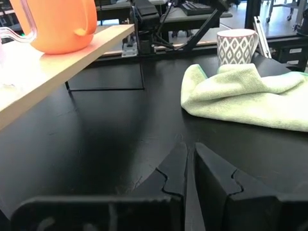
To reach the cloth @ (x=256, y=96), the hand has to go right.
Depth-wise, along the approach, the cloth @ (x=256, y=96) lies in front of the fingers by 26 centimetres.
